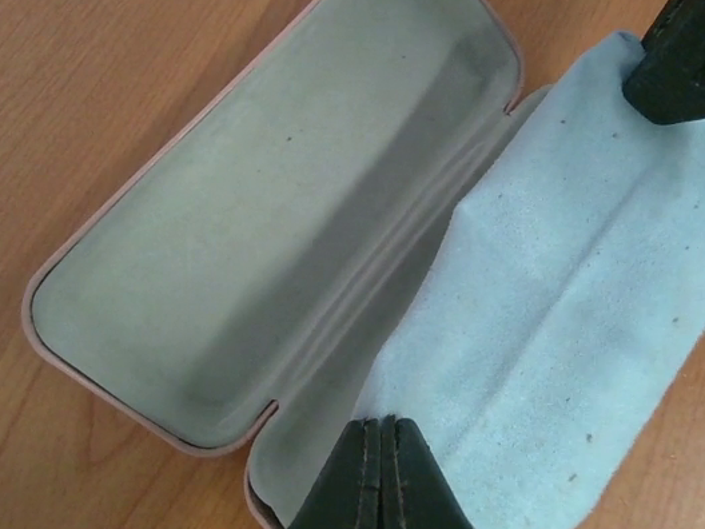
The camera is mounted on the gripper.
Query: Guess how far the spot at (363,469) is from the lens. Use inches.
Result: It's roughly 2.9 in from the lens.
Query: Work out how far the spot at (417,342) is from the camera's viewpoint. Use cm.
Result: That's 10.5 cm.
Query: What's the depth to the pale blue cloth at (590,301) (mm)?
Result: Around 117 mm.
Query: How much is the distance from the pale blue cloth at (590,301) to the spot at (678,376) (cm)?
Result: Close to 6.6 cm.
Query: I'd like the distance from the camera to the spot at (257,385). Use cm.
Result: Maybe 15.4 cm.
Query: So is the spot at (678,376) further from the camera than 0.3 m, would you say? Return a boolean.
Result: False
